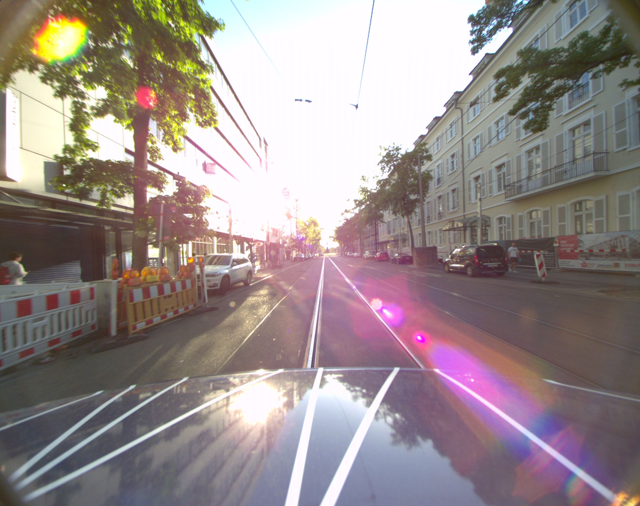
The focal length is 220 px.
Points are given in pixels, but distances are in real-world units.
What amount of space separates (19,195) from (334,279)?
491 inches

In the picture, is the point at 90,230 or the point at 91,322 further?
the point at 90,230

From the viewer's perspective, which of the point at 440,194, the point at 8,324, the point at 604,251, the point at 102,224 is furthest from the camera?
the point at 440,194

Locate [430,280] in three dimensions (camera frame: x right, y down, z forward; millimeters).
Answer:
(5727, 1309, 11825)

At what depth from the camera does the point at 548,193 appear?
45.0 feet

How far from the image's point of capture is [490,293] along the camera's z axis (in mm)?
8032

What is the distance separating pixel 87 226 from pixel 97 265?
1.88 m

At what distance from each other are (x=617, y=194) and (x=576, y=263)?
3483 mm

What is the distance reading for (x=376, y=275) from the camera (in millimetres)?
14790

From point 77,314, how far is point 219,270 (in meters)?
5.21

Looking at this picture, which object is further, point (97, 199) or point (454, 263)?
point (454, 263)

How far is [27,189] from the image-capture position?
6.97m

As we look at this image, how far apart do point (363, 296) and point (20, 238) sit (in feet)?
37.3

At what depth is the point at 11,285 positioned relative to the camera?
6164 millimetres

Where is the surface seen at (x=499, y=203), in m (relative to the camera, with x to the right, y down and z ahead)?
(13.94, -4.09, 17.61)

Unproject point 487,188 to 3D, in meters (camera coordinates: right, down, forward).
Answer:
(13.85, -5.62, 18.77)

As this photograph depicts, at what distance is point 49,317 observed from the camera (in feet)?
12.5

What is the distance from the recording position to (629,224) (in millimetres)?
10099

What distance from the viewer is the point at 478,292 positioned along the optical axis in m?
8.31

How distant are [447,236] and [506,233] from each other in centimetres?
801

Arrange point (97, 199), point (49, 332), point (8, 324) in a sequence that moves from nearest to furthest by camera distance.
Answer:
point (8, 324) < point (49, 332) < point (97, 199)

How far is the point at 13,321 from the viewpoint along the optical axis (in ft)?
10.9

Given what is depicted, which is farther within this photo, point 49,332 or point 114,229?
point 114,229
